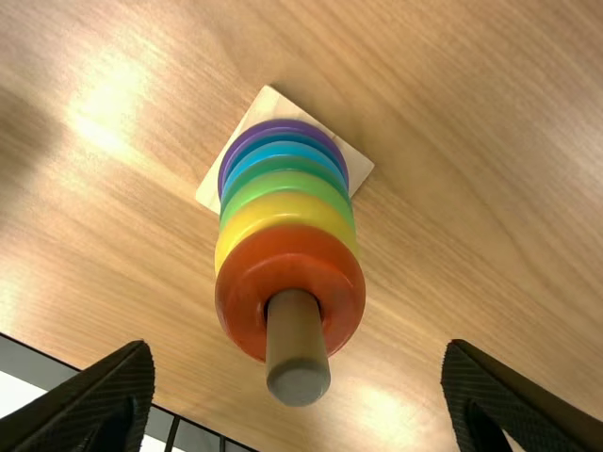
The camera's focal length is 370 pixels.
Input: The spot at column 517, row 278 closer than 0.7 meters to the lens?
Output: Yes
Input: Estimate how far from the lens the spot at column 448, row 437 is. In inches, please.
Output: It's about 14.1 inches away.
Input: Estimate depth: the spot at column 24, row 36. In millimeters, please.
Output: Somewhere near 210 millimeters.
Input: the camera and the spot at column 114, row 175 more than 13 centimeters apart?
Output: Yes
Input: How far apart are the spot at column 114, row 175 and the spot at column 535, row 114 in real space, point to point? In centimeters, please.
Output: Roughly 28.7 centimeters in a straight line.
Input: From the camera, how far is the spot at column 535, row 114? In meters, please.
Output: That's 0.245 meters.
